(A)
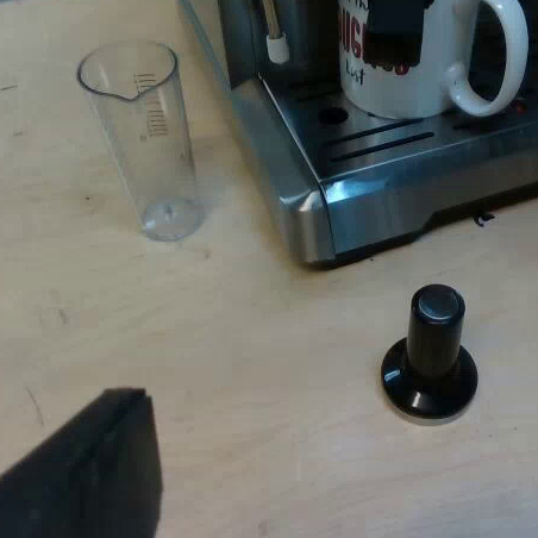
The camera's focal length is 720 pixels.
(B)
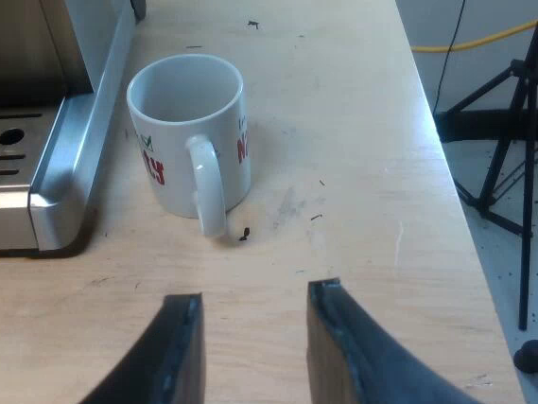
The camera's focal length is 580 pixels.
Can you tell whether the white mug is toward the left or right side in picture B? left
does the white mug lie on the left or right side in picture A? right
